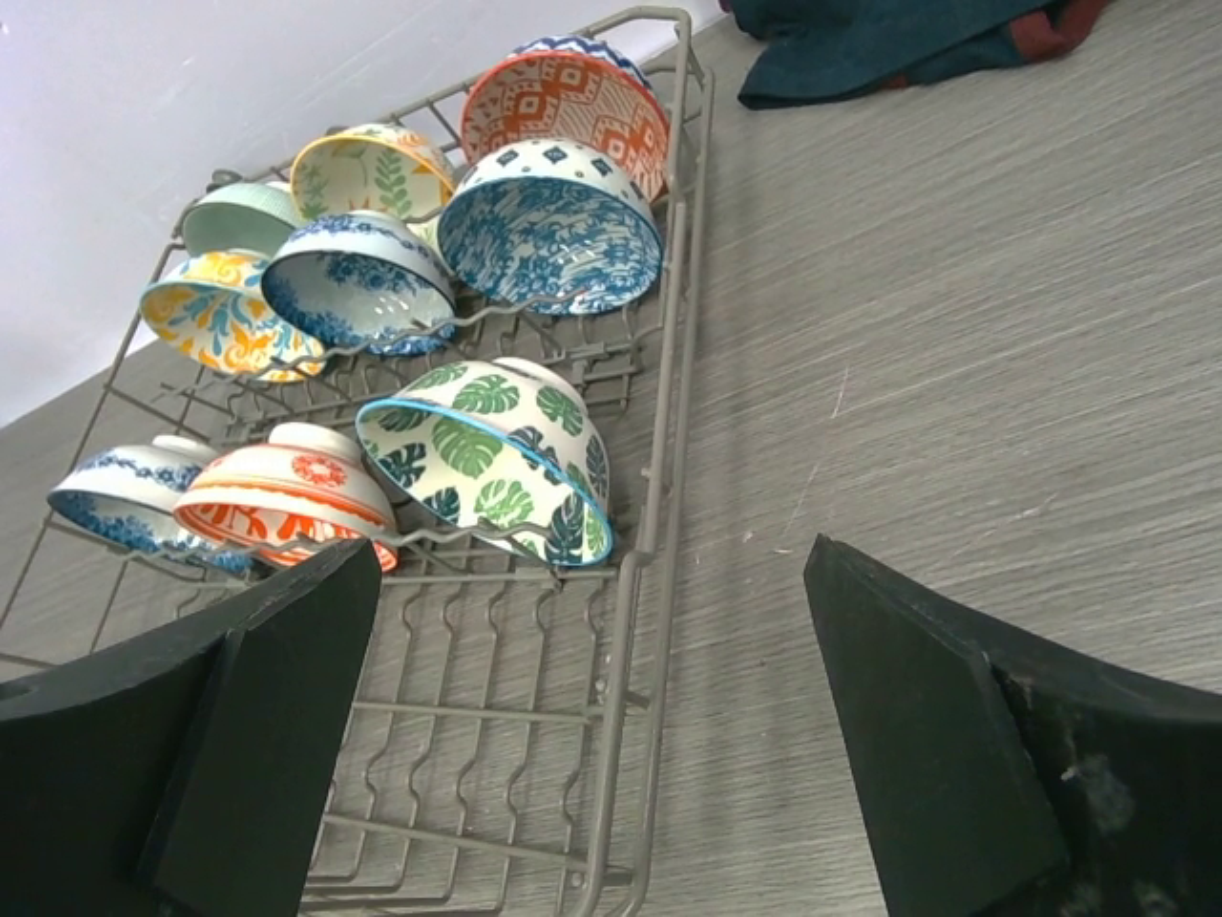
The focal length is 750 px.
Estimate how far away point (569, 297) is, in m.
0.43
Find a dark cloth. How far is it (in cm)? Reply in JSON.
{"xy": [833, 48], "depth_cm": 42.7}
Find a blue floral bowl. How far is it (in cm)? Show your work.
Position in the image: (354, 281)
Edge pixels: (262, 284), (449, 284)
Size in the image = 449 - 262 = 187 px
Actual size ≈ 11.5 cm
Depth = focal length · actual size / size in the image = 750 · 11.5 / 187 = 46.1 cm
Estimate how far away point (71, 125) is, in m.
0.56
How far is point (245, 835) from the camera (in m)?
0.10
